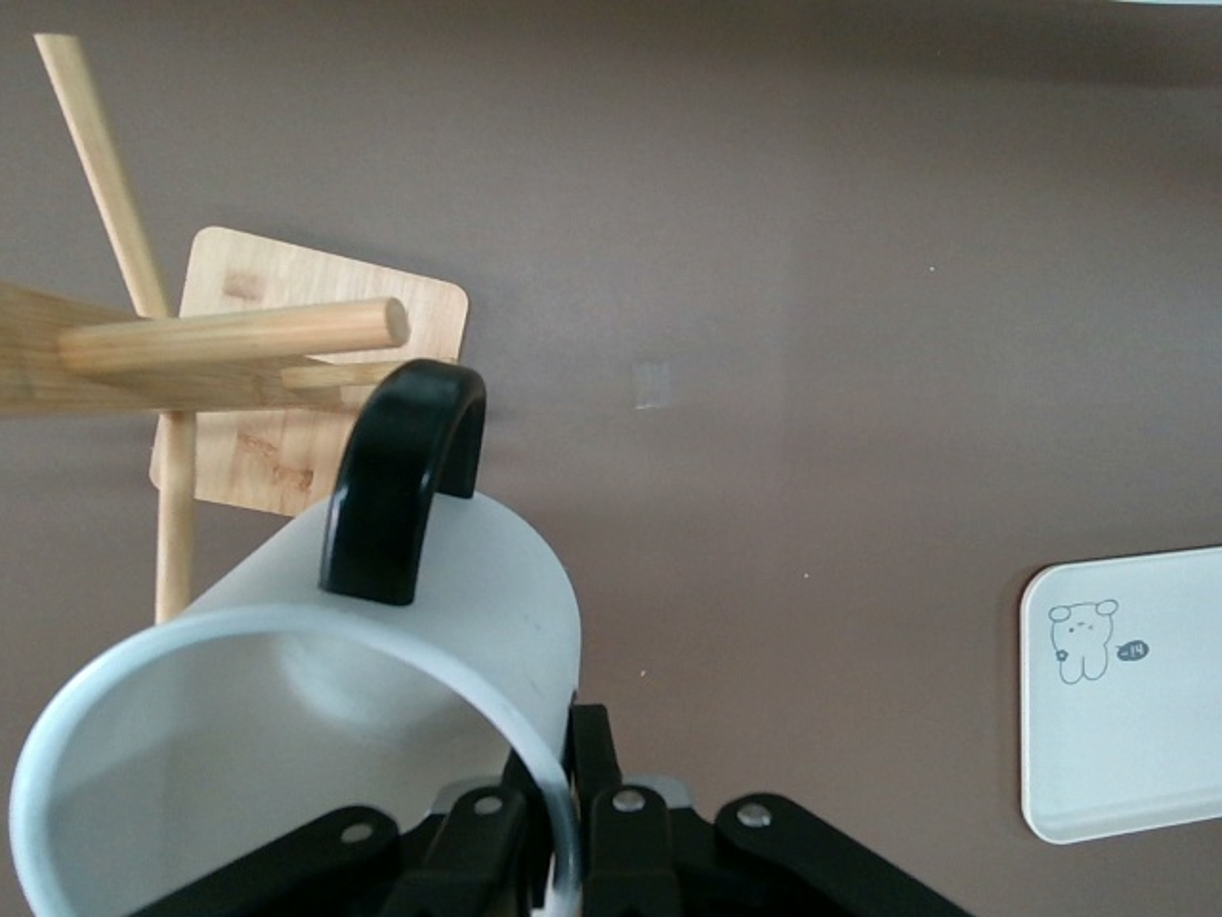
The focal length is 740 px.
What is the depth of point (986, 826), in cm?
55.9
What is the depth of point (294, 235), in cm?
44.3
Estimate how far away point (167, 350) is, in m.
0.15
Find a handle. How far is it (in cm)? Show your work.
Position in the image: (396, 478)
Edge pixels: (372, 601), (440, 362)
Span in pixels = sqrt((440 - 372)^2 + (601 - 362)^2) = 248 px
Physical span ≈ 4.5 cm
Distance from the camera = focal length * physical span / span in pixels = 740 * 4.5 / 248 = 13.4 cm
